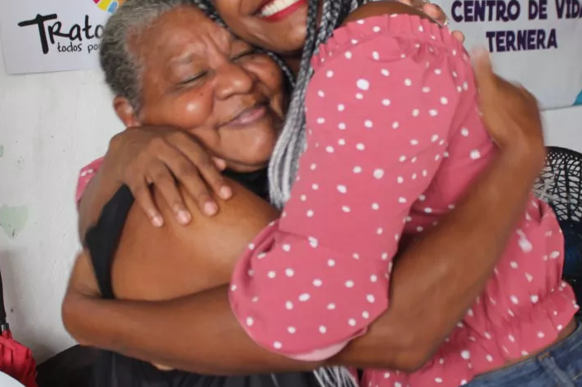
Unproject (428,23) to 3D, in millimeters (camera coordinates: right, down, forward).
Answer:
(158, -195, 1061)

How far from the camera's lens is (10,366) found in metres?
2.33

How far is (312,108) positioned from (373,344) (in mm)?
278

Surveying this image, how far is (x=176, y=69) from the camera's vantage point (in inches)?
55.1

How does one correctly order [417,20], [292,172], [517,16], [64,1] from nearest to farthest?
[417,20] → [292,172] → [64,1] → [517,16]

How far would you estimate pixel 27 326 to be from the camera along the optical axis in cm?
267

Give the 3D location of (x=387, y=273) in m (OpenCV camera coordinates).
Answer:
(0.10, 0.09, 1.02)

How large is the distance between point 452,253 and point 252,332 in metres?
0.25

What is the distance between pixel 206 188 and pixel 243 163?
21 cm

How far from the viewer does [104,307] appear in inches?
50.8

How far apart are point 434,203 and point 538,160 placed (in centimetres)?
15

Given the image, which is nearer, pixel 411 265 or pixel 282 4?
pixel 411 265

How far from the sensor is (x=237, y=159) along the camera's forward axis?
1.41 metres

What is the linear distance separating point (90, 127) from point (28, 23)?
0.35 m

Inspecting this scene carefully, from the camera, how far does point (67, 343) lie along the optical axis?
2.75 metres

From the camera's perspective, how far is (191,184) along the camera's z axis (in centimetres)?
119

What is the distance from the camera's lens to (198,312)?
112 cm

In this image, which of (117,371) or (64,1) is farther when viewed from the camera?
(64,1)

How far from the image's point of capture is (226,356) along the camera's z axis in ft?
3.59

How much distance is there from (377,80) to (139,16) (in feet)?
1.89

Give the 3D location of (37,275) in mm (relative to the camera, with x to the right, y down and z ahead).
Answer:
(-712, 230, 2676)

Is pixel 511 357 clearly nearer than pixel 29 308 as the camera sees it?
Yes

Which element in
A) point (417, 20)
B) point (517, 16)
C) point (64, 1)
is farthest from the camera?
point (517, 16)
